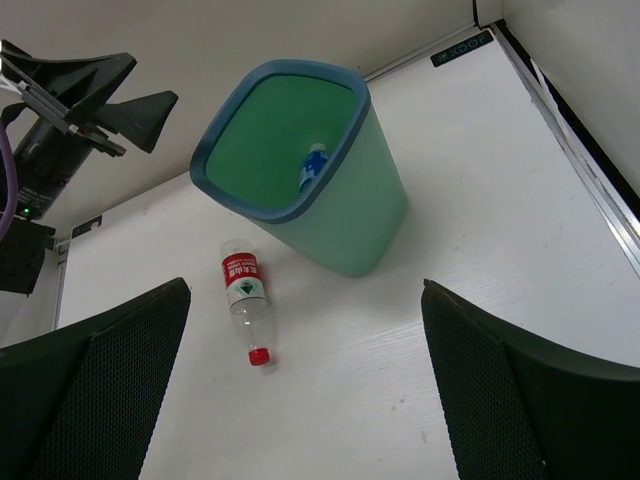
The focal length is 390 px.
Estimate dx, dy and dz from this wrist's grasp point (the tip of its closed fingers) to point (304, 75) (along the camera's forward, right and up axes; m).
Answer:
(0.342, -0.014, 0.231)

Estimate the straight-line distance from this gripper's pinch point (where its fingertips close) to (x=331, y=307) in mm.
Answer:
496

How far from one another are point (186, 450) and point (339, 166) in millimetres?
547

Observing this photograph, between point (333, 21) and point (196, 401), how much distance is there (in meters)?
0.72

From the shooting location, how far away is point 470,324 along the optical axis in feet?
0.33

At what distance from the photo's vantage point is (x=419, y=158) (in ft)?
2.21

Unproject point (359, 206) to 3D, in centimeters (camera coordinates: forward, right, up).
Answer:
(49.5, 4.9, 5.0)

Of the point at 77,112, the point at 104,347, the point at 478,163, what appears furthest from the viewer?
the point at 478,163

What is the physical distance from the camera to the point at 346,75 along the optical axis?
0.45 meters

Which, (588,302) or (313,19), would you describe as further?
(313,19)

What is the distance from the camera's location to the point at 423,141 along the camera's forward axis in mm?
682

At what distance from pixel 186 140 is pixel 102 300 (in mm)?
410

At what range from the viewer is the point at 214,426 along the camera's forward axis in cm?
64.8

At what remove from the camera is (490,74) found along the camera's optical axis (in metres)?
0.68

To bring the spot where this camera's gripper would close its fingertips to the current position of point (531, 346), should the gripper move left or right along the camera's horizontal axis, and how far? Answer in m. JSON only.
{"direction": "right", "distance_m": 0.053}

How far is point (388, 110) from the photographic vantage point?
739 millimetres

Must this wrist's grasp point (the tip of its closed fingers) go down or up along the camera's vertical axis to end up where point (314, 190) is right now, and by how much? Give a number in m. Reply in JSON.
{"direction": "up", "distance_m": 0.075}

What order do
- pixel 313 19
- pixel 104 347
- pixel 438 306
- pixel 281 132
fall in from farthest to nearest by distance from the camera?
pixel 313 19
pixel 281 132
pixel 438 306
pixel 104 347

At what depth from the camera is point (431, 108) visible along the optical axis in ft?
2.30

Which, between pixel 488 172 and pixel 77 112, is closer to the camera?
pixel 77 112

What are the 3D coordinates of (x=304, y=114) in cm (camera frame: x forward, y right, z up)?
(56.5, -2.3, 19.0)

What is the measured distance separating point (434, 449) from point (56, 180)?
0.55 metres

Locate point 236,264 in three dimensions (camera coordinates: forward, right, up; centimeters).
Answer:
(67.9, -14.5, -3.2)

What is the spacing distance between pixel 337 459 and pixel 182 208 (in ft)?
2.01

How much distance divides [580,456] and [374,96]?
2.559ft

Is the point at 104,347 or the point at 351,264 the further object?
the point at 351,264

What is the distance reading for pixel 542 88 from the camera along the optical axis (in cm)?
63.4
